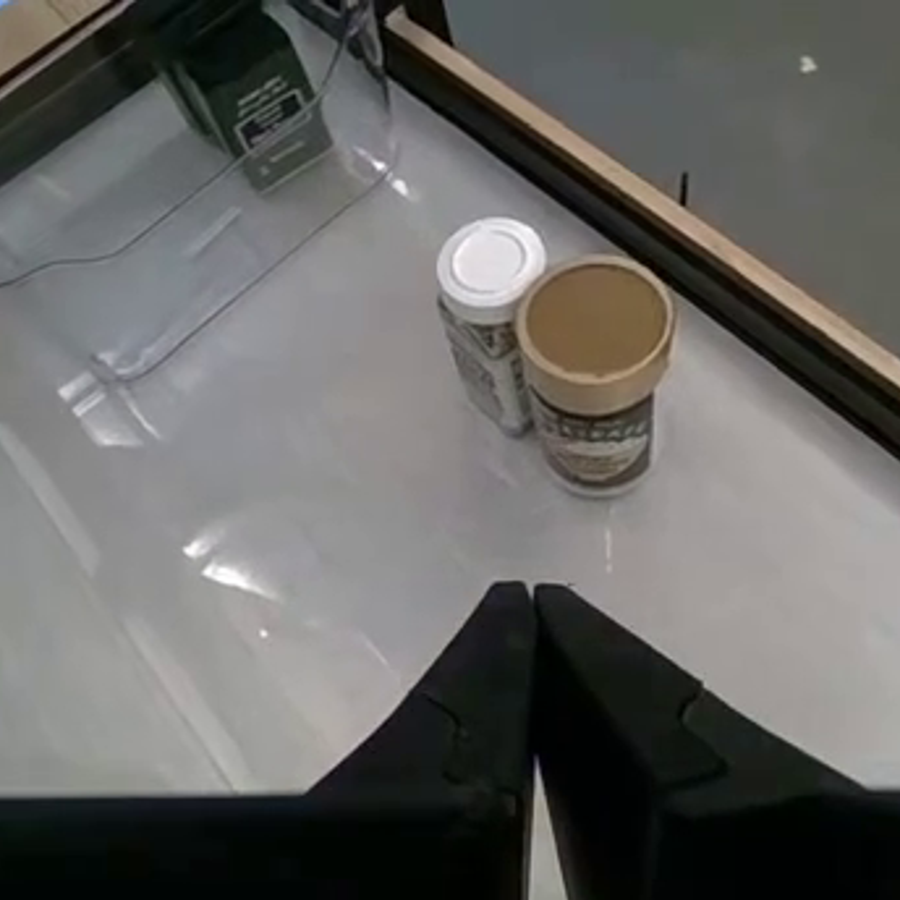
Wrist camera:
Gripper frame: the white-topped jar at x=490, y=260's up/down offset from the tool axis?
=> up 16 millimetres
